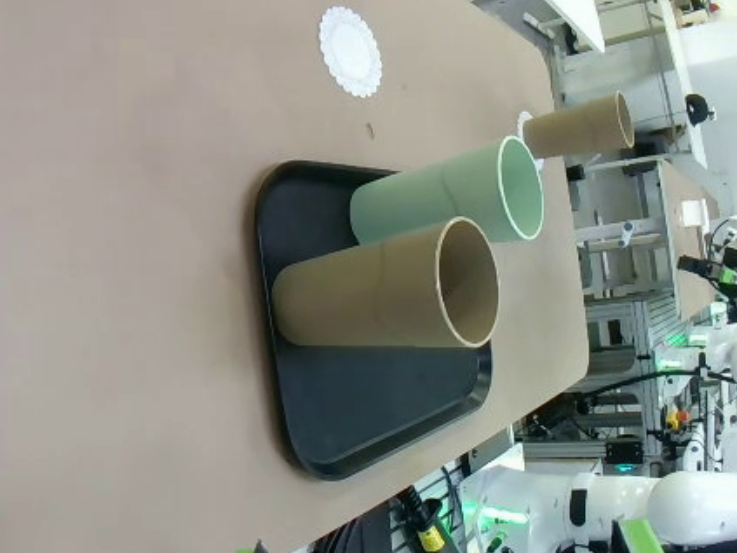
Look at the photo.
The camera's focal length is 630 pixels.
Estimate depth: the tray located at (371,409).
A) 850 millimetres
B) 566 millimetres
Answer: B
Depth ordering question: the surface at (168,328) in front of the surface at (345,70) relative to the camera?
A) Yes
B) No
Answer: A
The surface at (582,27) and the tray located at (371,409): distance?
A) 1214 millimetres
B) 2386 millimetres
Answer: A
